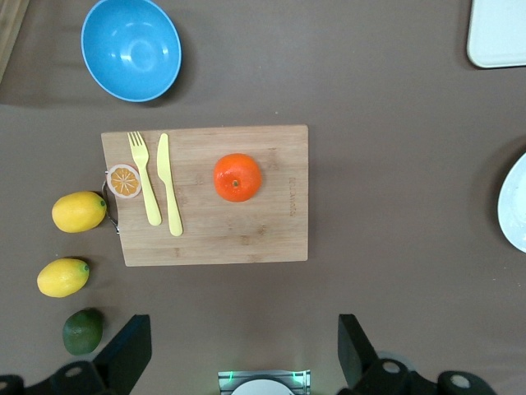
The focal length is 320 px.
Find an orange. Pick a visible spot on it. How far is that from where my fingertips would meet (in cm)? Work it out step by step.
Where the fingertips would meet: at (245, 321), depth ~ 16.4 cm
Orange: at (236, 172), depth ~ 47.0 cm
Forward = object depth - fingertip depth = 47.0 - 16.4 = 30.6 cm
Right of the fingertips ~ -3.3 cm
Down from the fingertips ~ -10.4 cm
Total distance = sqrt(forward**2 + right**2 + down**2) = sqrt(30.6**2 + (-3.3)**2 + (-10.4)**2) = 32.5 cm
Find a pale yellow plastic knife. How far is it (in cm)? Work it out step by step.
Pixel: (163, 151)
Edges: (160, 137), (175, 235)
Size in the image = sqrt((175 - 160)**2 + (235 - 137)**2) = 99 px
Actual size ~ 16.8 cm
Depth = focal length * actual size / size in the image = 320 * 16.8 / 99 = 54.3 cm
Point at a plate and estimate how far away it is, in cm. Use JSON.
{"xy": [512, 197], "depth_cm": 54.1}
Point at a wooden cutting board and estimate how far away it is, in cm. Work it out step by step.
Pixel: (264, 228)
Edges: (116, 198), (307, 193)
Size in the image = sqrt((307 - 116)**2 + (198 - 193)**2) = 191 px
Actual size ~ 32.2 cm
Depth = focal length * actual size / size in the image = 320 * 32.2 / 191 = 53.9 cm
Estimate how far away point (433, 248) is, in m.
0.58
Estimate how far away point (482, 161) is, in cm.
53.4
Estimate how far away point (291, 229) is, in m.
0.56
